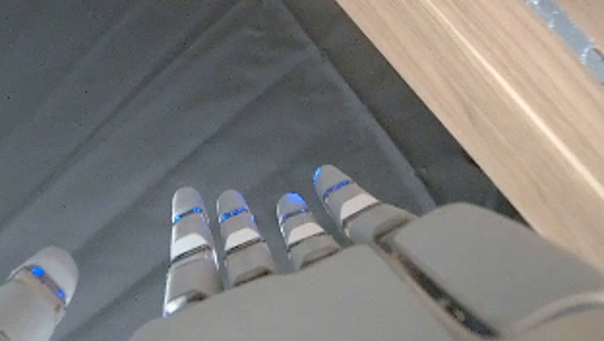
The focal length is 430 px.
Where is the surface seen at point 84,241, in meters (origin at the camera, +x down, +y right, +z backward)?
(0.089, -0.298, -0.553)

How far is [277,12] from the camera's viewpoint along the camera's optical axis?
1.863ft

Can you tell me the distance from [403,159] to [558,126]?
0.676 ft

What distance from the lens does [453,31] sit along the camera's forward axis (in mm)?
403

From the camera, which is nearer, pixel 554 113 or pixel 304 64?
pixel 554 113

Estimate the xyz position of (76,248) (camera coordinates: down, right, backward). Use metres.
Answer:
(0.098, -0.308, -0.551)

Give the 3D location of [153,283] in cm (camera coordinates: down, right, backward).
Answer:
(13.9, -20.1, -55.7)

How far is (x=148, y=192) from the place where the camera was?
21.96 inches

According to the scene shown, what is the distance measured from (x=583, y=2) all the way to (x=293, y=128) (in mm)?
343

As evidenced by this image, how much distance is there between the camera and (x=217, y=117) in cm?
56.1

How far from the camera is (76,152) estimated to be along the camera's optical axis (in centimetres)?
55.3

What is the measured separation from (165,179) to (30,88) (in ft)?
0.73

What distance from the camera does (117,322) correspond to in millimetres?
556

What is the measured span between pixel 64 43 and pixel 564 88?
563 mm

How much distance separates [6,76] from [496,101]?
1.974 feet

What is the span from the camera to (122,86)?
555 millimetres

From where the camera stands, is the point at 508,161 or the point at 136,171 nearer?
the point at 508,161

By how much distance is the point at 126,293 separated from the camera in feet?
1.83

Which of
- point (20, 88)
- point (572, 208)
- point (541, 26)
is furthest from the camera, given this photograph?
point (20, 88)

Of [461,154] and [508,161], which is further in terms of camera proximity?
[461,154]

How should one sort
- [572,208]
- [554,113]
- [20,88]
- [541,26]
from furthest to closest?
1. [20,88]
2. [572,208]
3. [554,113]
4. [541,26]

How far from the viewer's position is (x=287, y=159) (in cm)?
56.6

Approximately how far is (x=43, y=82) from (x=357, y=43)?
1.393 ft
